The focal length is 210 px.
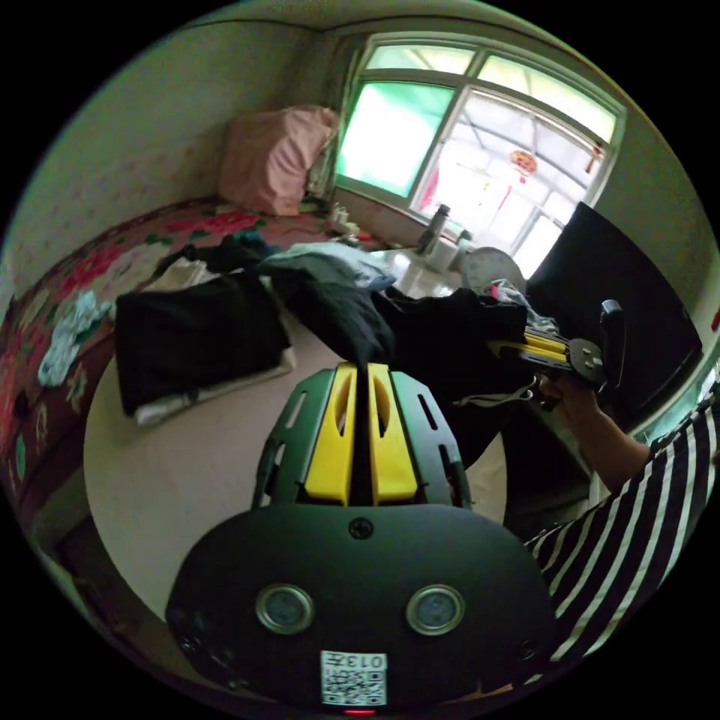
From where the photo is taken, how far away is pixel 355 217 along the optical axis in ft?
4.690

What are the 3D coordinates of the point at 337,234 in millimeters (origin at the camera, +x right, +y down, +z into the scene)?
(-156, -817, 1153)

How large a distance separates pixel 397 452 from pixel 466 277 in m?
0.985

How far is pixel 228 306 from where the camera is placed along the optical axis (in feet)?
1.228

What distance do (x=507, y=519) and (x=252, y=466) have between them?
0.610 meters

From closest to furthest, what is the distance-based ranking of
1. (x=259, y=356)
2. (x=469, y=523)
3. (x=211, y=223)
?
(x=469, y=523) < (x=259, y=356) < (x=211, y=223)

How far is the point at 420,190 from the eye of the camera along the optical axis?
121.7 cm

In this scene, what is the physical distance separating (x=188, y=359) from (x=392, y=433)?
40.3 cm

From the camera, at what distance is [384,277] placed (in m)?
0.600

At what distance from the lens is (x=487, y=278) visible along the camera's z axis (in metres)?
0.830

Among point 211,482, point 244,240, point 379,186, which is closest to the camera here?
point 211,482

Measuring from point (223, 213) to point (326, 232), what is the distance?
33.72 inches

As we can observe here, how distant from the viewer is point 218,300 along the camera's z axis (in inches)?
14.61

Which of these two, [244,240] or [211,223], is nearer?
[244,240]

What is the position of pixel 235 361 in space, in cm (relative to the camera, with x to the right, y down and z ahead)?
(-24.5, -0.8, 36.0)

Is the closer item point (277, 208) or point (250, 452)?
point (250, 452)

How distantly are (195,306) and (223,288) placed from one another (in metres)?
0.081

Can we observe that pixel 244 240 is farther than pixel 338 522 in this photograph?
Yes

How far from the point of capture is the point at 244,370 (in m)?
0.377

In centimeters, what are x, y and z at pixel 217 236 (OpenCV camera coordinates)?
(-81.9, -72.9, 88.1)

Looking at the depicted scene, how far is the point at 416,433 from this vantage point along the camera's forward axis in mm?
78

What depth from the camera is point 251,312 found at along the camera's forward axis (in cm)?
40.5

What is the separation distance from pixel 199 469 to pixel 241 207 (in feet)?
6.108
